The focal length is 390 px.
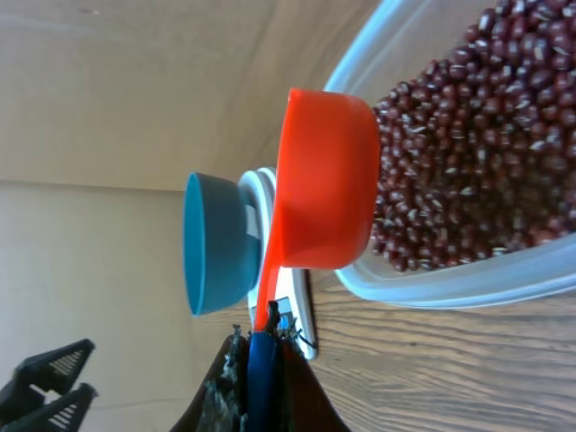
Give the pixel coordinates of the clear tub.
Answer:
(564, 257)

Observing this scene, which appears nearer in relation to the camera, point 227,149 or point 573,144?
point 573,144

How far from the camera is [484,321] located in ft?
0.67

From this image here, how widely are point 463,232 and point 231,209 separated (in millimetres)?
272

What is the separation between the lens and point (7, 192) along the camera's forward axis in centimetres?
102.4

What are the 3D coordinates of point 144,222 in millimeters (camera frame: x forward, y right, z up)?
(1154, -432, -20)

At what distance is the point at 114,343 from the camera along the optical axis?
42.80 inches

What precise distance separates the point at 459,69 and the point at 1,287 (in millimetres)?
1210

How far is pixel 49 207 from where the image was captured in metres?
1.06

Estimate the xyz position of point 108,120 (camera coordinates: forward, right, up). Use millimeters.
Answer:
(753, -355, 189)

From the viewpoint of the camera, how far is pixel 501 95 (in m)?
0.15

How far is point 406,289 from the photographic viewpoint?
152mm

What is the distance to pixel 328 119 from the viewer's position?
0.389ft

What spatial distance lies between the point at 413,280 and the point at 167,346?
1120mm

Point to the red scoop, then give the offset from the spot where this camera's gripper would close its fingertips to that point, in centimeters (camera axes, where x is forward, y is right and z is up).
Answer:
[330,180], offset (1.9, 1.6, 4.5)

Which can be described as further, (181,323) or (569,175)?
(181,323)

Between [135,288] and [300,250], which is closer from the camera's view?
[300,250]

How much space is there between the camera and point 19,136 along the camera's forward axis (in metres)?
0.78

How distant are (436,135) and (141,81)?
0.59 meters

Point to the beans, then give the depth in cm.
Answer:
(492, 133), 15.6 cm
